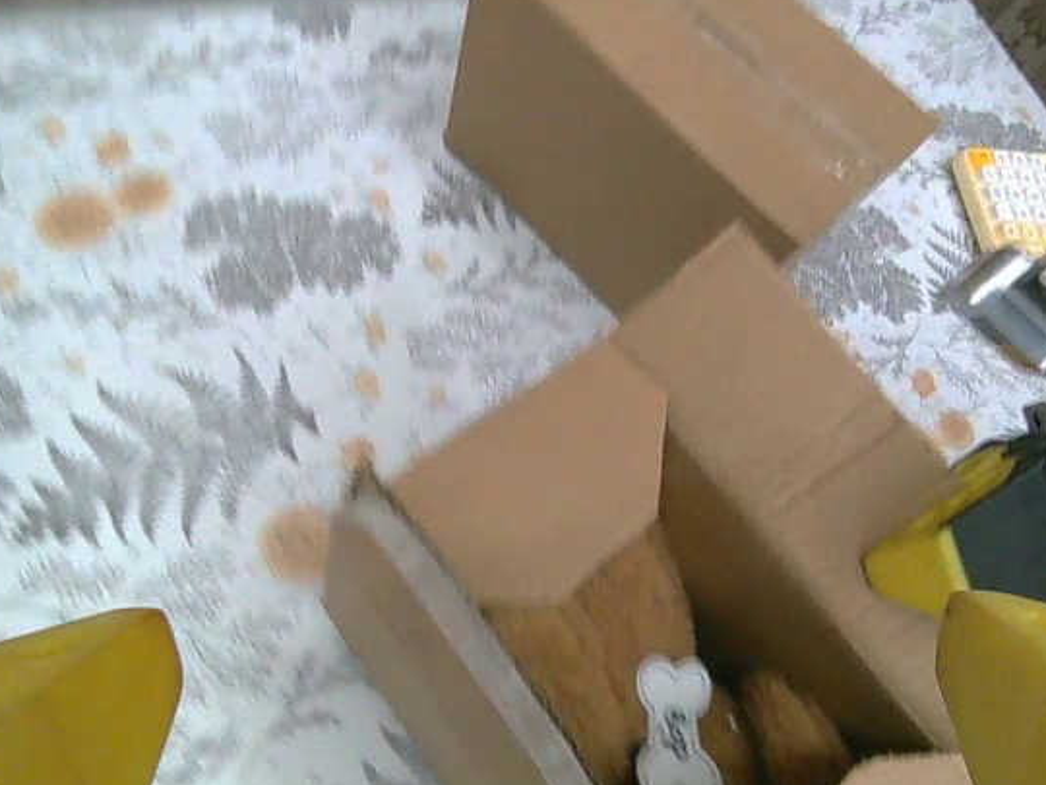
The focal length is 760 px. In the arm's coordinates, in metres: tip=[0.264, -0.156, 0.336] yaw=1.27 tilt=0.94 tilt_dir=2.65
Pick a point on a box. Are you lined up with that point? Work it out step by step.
Box: pixel (649, 97)
Going straight down, the gripper lands at: (385, 711)
Error right in the image ≈ 0.095 m
Error up in the image ≈ 0.270 m
Image right, in the arm's axes = (cos(yaw), sin(yaw)) = (cos(1.27), sin(1.27)) = (0.296, 0.955)
Image up, in the arm's axes = (-sin(yaw), cos(yaw)) = (-0.955, 0.296)
Move = error right × image right + error up × image up = 0.095 × (0.296, 0.955) + 0.270 × (-0.955, 0.296) = (-0.230, 0.171) m
New position = tip + move = (0.264, -0.156) + (-0.230, 0.171) = (0.034, 0.015) m
Distance to move = √((-0.230)² + 0.171²) = 0.287 m
Lined up (within 0.02 m)? 0.287 ≥ 0.02, so no
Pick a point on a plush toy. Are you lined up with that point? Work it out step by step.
Plush toy: pixel (580, 650)
Going straight down, the gripper lands at: (385, 711)
Error right in the image ≈ 0.064 m
Error up in the image ≈ 0.019 m
Image right, in the arm's axes = (cos(yaw), sin(yaw)) = (cos(1.27), sin(1.27)) = (0.296, 0.955)
Image up, in the arm's axes = (-sin(yaw), cos(yaw)) = (-0.955, 0.296)
Move = error right × image right + error up × image up = 0.064 × (0.296, 0.955) + 0.019 × (-0.955, 0.296) = (0.001, 0.067) m
New position = tip + move = (0.264, -0.156) + (0.001, 0.067) = (0.265, -0.089) m
Distance to move = √(0.001² + 0.067²) = 0.067 m
Lined up (within 0.02 m)? 0.067 ≥ 0.02, so no
